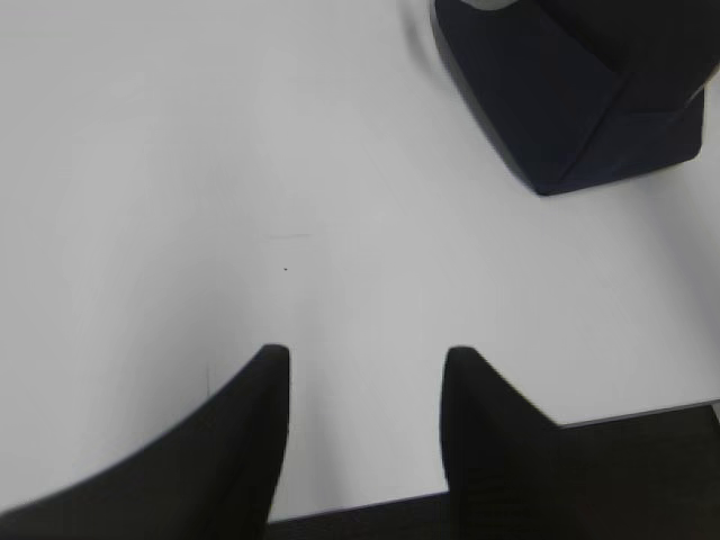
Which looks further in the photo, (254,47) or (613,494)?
(254,47)

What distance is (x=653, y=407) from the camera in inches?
13.57

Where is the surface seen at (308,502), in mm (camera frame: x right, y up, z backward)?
(-29, -141, -314)

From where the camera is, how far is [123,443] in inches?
12.89

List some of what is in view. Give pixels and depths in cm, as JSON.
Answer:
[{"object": "bag", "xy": [573, 89], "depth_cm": 35.5}]

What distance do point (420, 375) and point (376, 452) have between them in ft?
0.179

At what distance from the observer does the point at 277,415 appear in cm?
10.3

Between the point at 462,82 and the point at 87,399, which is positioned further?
the point at 462,82

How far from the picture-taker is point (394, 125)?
0.448 meters

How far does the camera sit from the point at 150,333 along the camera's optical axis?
1.182 feet

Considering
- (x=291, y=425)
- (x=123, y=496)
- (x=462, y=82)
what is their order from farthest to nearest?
(x=462, y=82)
(x=291, y=425)
(x=123, y=496)

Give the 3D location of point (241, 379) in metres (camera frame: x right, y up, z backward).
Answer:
(-0.021, -0.022, -0.097)

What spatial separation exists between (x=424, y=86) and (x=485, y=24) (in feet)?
0.236

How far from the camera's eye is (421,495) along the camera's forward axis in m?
0.316

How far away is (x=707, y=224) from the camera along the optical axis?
40.8 centimetres

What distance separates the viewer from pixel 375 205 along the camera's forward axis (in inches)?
16.20

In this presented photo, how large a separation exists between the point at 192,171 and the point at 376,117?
0.151 meters

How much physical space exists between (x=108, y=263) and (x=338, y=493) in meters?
0.216
